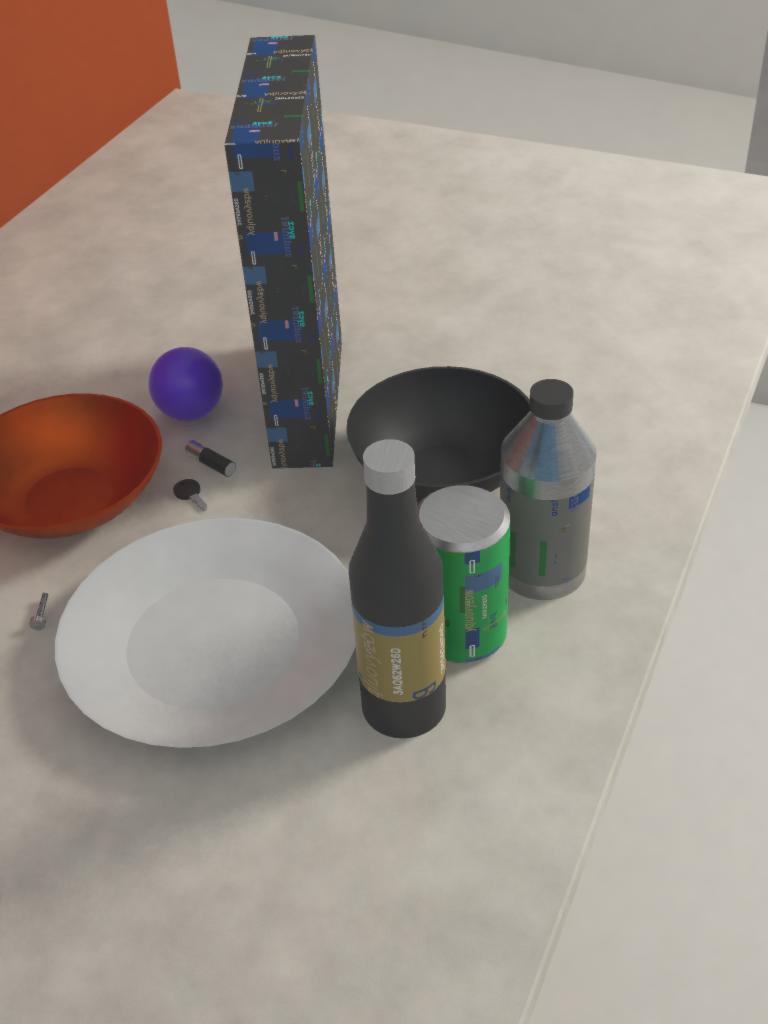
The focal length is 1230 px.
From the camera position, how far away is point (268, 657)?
0.906 m

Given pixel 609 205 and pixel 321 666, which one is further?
pixel 609 205

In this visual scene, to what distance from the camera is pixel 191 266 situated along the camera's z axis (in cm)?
132.2

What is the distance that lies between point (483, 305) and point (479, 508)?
1.479ft

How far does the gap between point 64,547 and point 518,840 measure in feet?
1.480

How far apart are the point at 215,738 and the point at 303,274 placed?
0.354 metres

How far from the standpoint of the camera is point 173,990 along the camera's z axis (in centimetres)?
72.5

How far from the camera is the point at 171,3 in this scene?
4.173m

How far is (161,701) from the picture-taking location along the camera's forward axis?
88.0 cm

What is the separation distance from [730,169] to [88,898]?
2.822 metres

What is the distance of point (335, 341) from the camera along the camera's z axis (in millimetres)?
1126

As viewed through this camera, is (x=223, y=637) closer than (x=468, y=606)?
No

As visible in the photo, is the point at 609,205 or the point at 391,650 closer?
the point at 391,650

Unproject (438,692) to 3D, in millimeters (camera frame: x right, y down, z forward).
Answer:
(37, 123, 837)

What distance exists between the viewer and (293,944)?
743mm

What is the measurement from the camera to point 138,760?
0.848 meters

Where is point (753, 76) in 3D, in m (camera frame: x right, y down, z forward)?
(1.019, -1.201, 3.389)
